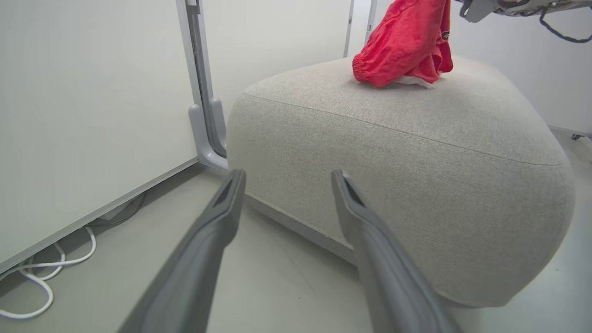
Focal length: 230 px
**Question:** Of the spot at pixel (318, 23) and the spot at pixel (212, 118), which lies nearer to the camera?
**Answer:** the spot at pixel (212, 118)

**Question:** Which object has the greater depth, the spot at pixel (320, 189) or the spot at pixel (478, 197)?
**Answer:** the spot at pixel (320, 189)

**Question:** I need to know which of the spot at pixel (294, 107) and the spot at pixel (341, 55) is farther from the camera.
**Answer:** the spot at pixel (341, 55)

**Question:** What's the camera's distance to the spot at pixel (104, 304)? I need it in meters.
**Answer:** around 0.404 meters

